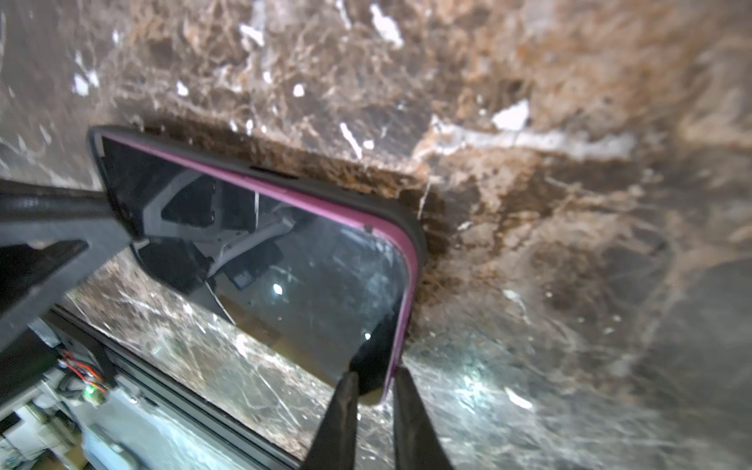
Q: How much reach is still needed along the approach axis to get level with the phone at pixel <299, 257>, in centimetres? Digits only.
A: 1.3
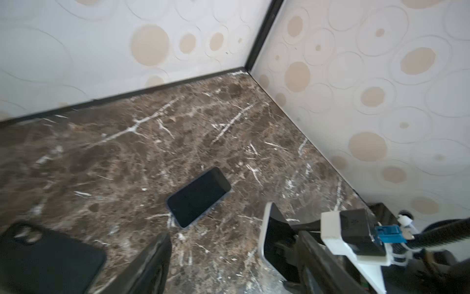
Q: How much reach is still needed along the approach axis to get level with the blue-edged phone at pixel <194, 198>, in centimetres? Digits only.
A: 22.2
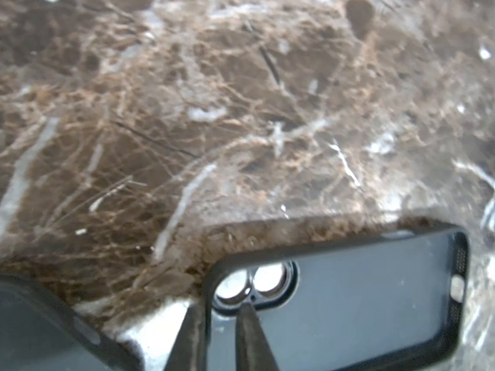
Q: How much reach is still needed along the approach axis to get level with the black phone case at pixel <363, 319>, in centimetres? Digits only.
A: 2.7
